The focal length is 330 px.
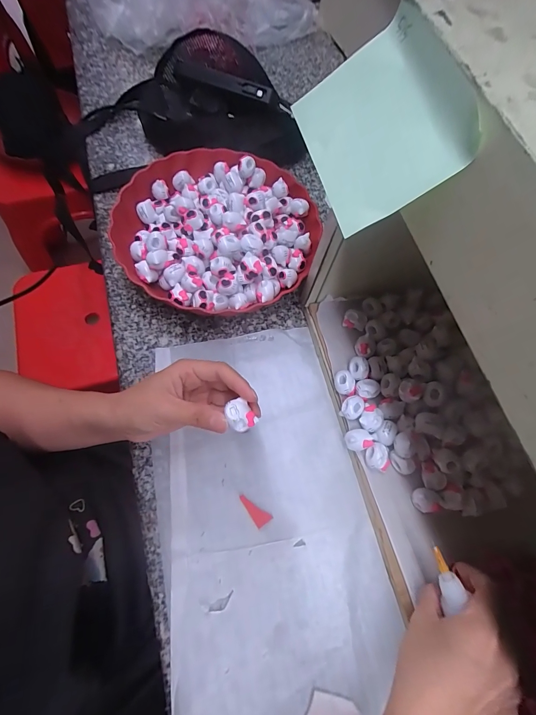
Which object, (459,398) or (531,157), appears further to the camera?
(459,398)

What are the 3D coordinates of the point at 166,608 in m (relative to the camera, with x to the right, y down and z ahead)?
(-0.087, 0.216, 0.287)

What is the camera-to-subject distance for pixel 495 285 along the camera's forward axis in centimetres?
14.5

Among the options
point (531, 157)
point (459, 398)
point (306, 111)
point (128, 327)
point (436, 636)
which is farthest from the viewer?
point (128, 327)

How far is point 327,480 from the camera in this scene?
336mm

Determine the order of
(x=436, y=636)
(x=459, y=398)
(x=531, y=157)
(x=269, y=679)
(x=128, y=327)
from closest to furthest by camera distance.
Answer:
(x=531, y=157)
(x=436, y=636)
(x=269, y=679)
(x=459, y=398)
(x=128, y=327)

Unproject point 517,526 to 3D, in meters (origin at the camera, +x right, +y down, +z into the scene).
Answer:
(0.239, 0.162, 0.318)

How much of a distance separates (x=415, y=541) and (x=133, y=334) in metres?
0.36

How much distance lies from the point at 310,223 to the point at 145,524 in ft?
1.29

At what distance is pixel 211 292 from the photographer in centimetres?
37.8

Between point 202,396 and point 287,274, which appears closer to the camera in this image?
point 202,396

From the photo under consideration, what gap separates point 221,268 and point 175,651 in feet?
1.17

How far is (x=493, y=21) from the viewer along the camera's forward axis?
16.2 cm

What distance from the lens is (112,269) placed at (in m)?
0.42

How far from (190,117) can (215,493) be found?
54.0cm

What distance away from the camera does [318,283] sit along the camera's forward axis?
1.203ft

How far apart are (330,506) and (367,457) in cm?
6.1

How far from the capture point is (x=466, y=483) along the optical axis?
32.9cm

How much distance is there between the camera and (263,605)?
0.958 ft

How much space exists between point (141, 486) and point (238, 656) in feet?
0.54

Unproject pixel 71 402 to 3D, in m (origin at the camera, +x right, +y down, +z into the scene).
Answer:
(-0.179, 0.041, 0.304)

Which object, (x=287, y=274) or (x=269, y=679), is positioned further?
(x=287, y=274)

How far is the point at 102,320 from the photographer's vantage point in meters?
0.70
